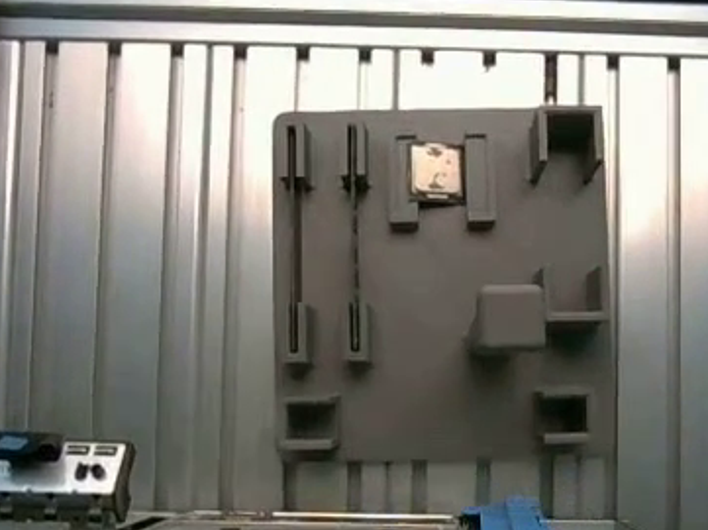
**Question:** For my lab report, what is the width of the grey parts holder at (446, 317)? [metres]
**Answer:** approx. 0.202 meters

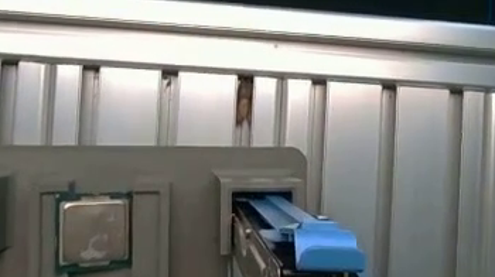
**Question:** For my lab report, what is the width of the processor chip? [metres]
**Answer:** approx. 0.033 meters

